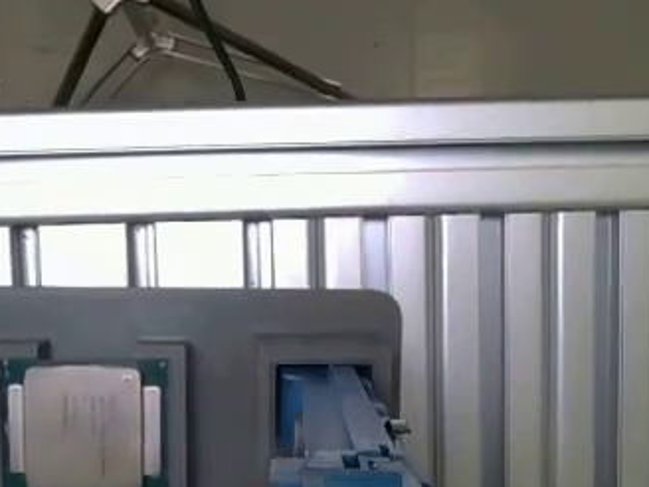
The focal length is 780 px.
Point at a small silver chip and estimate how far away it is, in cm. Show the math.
Location: (84, 410)
Edge pixels: (24, 431), (141, 431)
Size in the image = 141 - 24 = 117 px
Actual size ≈ 3.7 cm
Depth = focal length · actual size / size in the image = 780 · 3.7 / 117 = 24.7 cm
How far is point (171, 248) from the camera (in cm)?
26.2
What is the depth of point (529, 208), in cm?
26.4
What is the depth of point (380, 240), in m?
0.265
